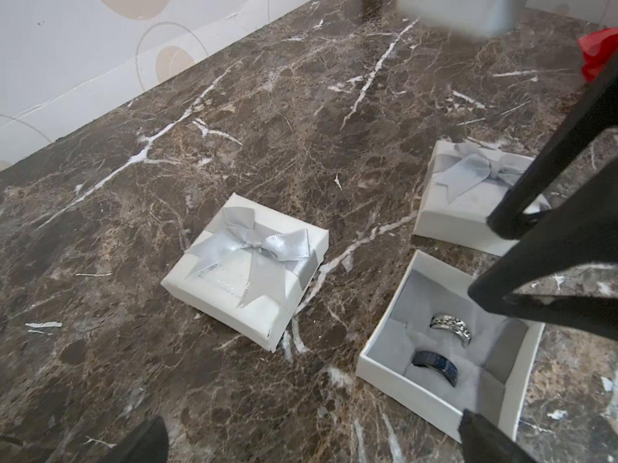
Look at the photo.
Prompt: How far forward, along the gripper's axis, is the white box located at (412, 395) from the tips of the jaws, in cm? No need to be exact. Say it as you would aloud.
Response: four centimetres

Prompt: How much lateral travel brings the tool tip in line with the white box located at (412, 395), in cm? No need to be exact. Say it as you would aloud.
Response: right five centimetres

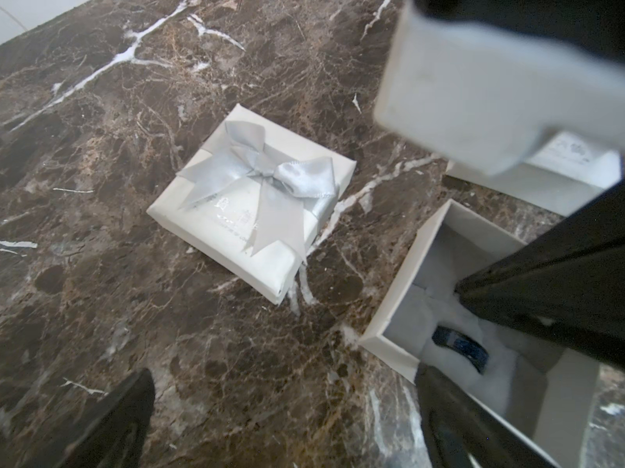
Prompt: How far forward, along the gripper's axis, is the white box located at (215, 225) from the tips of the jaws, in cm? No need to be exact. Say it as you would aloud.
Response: four centimetres

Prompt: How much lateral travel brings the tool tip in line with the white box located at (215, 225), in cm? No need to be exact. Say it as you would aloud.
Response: left three centimetres

